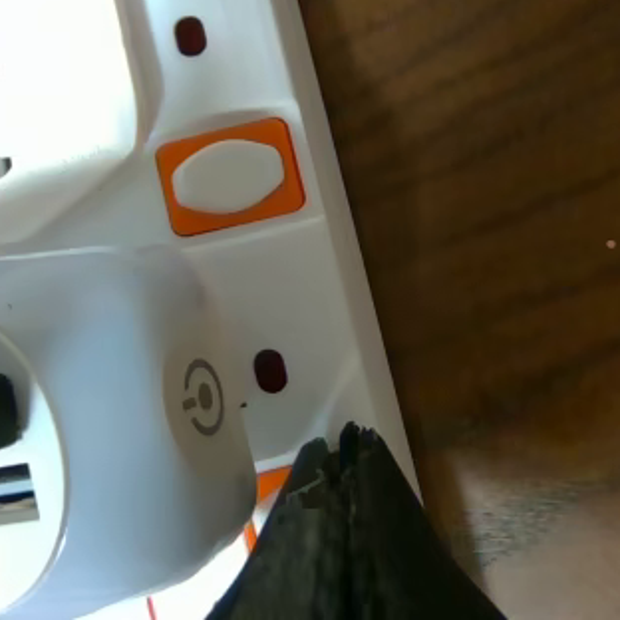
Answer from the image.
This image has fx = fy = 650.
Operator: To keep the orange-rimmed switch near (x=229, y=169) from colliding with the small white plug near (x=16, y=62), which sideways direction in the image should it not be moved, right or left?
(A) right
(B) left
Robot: B
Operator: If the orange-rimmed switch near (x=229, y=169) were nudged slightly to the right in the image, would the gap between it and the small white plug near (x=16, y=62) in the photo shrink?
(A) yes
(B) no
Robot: B
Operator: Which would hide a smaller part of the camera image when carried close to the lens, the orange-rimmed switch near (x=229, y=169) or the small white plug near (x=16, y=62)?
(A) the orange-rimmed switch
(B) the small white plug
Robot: A
